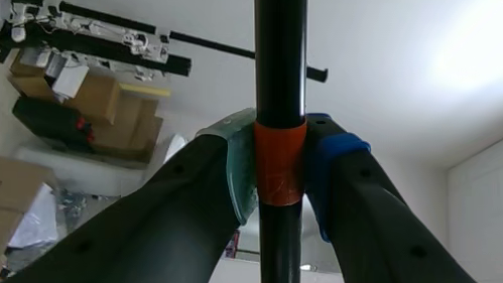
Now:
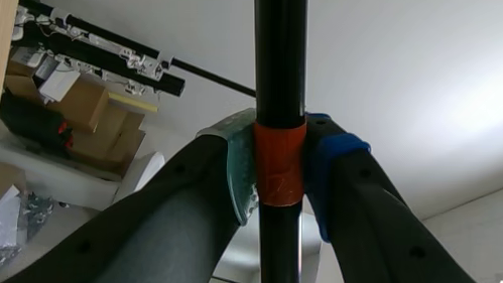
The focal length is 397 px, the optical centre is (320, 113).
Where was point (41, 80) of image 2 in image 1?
[53, 78]
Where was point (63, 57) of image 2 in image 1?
[69, 53]
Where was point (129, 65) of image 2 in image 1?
[134, 52]
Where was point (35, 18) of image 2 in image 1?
[35, 17]
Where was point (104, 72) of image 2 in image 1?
[111, 62]
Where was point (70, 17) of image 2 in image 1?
[63, 4]
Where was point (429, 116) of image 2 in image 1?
[442, 61]
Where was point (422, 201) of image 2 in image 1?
[446, 150]
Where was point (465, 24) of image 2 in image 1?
out of view
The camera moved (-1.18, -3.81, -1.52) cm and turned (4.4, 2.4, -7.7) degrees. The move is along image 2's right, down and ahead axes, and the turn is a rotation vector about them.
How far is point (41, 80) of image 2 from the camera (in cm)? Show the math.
Match in image 1: (53, 78)
Lens distortion: too large to triangulate
Estimated depth ≈ 157.7 cm
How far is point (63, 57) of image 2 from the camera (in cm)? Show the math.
Match in image 1: (69, 53)
Lens distortion: too large to triangulate
Estimated depth ≈ 156.9 cm
